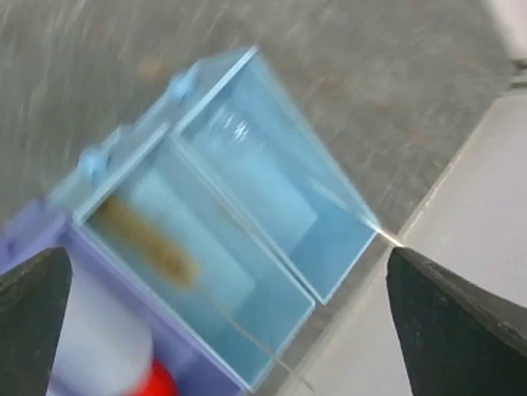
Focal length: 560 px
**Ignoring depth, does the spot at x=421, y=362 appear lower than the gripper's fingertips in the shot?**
Yes

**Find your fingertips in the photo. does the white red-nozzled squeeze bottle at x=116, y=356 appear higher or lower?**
Lower

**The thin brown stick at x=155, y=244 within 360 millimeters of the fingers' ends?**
Yes

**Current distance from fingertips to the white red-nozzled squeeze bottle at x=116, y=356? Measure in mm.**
211 millimeters

